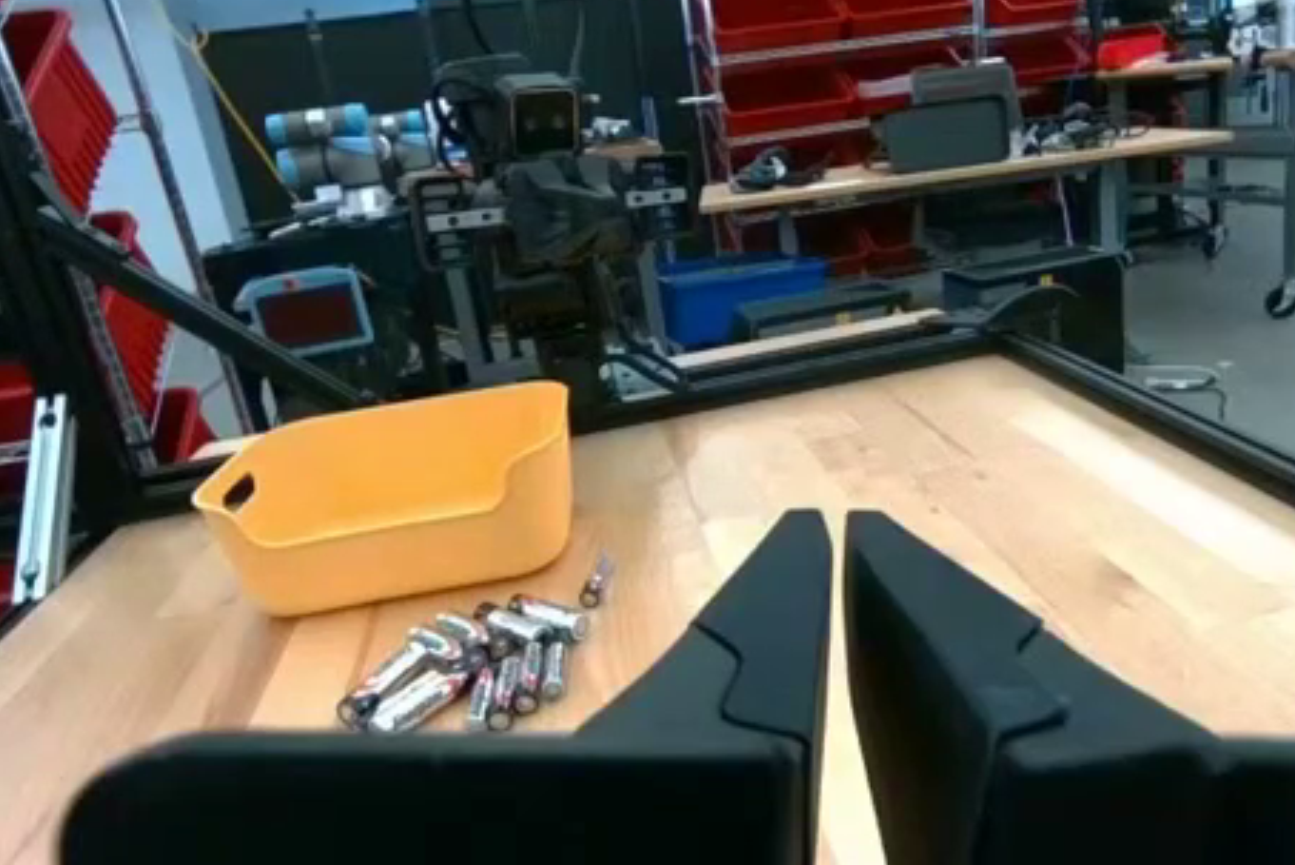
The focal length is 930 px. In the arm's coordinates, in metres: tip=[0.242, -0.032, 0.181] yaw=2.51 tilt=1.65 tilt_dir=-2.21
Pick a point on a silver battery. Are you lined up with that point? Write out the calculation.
Silver battery: at (443, 680)
Where the gripper would land if it went straight down: below the picture
Offset right in the picture ~ -0.180 m
Offset up in the picture ~ 0.267 m
Picture right, in the arm's axes = (cos(yaw), sin(yaw)) = (cos(2.51), sin(2.51)) = (-0.807, 0.590)
Picture up, in the arm's axes = (-sin(yaw), cos(yaw)) = (-0.590, -0.807)
Move = offset right * picture right + offset up * picture up = -0.180 * (-0.807, 0.590) + 0.267 * (-0.590, -0.807) = (-0.012, -0.322) m
Target = tip + move = (0.242, -0.032) + (-0.012, -0.322) = (0.230, -0.354) m
Distance to move = sqrt((-0.012)**2 + (-0.322)**2) = 0.322 m
Lined up (within 0.02 m)? 0.322 >= 0.02, so no
